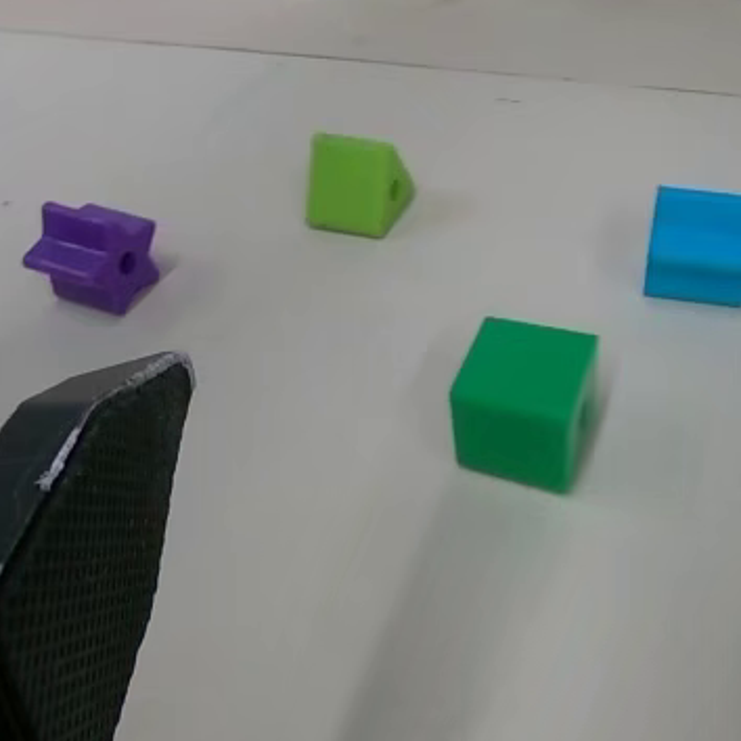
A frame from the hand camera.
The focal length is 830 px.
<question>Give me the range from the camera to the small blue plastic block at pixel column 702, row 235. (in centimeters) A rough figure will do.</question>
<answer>Approx. 23 centimeters</answer>
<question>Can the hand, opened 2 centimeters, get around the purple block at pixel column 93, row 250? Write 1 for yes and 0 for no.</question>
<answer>0</answer>
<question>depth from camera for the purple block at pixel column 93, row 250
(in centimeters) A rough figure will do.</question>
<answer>Approx. 26 centimeters</answer>
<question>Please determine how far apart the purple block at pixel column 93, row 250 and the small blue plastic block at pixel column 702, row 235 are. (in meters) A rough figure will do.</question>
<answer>Approx. 0.18 meters</answer>
